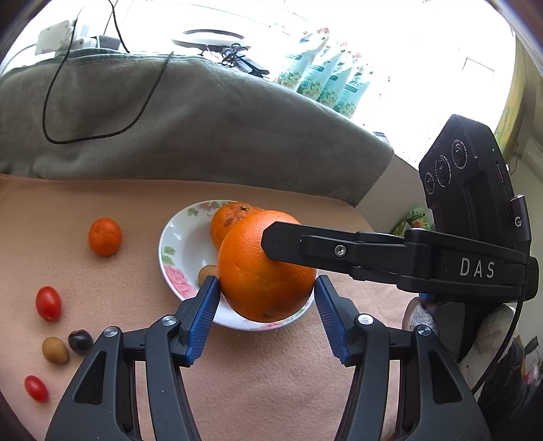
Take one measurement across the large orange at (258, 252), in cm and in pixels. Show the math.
Actual size ≈ 6.3 cm
Edge pixels: (246, 217), (281, 319)
Size in the image = sqrt((281 - 246)^2 + (319 - 217)^2) = 108 px
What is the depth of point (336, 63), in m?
0.38
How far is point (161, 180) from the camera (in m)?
0.28
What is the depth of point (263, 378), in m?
0.15
